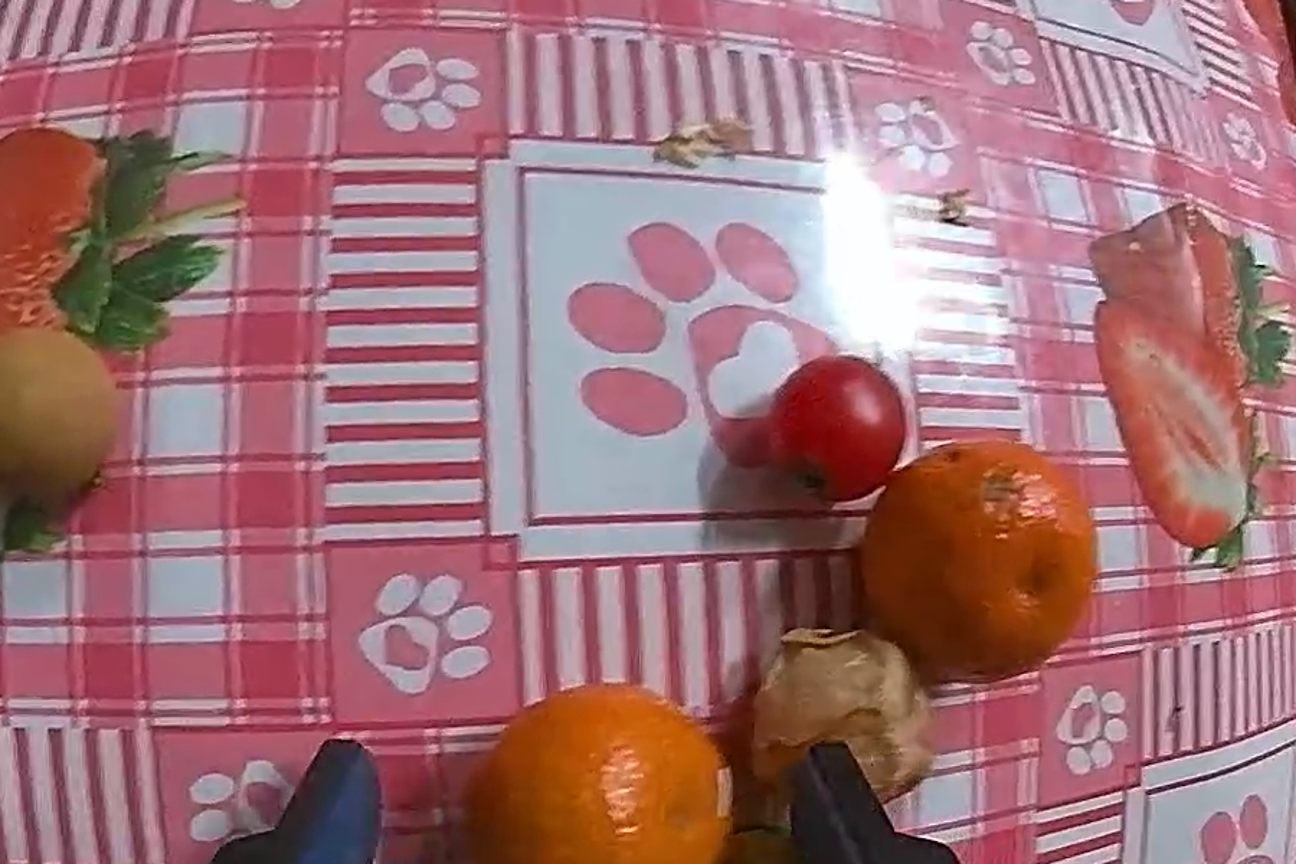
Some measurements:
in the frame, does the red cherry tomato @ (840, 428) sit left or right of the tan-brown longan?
Right.
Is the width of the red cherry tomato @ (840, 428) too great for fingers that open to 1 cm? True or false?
True.
